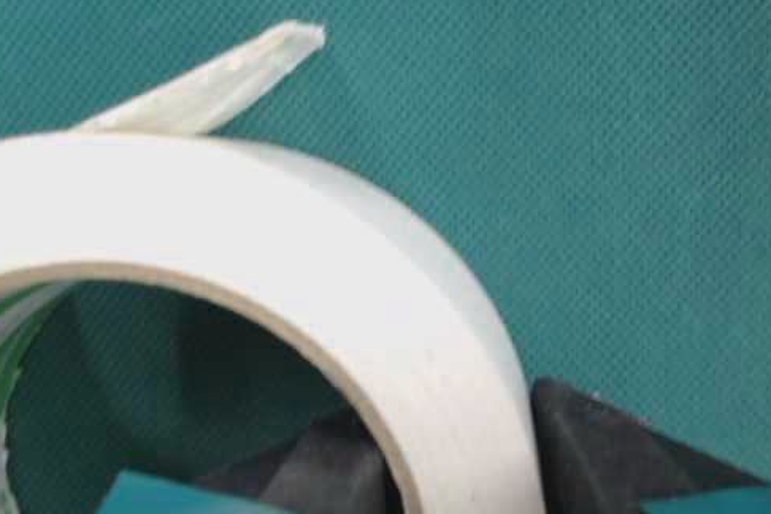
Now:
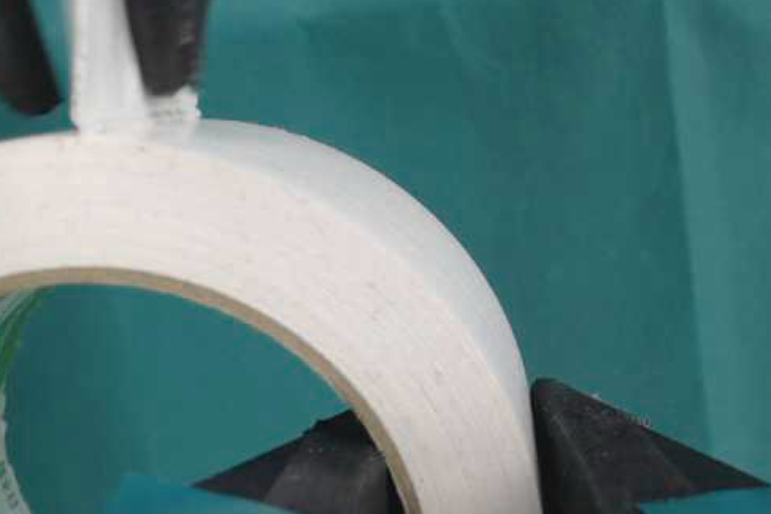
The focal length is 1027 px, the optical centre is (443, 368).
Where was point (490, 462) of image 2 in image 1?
moved
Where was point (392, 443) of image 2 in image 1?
moved
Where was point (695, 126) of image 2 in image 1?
out of view
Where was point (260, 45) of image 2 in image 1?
out of view
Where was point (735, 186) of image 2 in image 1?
out of view
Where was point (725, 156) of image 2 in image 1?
out of view
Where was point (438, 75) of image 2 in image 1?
out of view
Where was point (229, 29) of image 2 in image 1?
out of view
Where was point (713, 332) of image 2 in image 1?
out of view
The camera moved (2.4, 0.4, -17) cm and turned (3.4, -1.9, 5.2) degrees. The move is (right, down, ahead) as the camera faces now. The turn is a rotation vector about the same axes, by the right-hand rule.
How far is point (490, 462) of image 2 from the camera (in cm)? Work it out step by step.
Same point in image 1: it moved, so can't triangulate
Depth ~ 11.9 cm
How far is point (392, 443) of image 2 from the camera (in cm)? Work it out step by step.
Same point in image 1: it moved, so can't triangulate
Depth ~ 11.8 cm
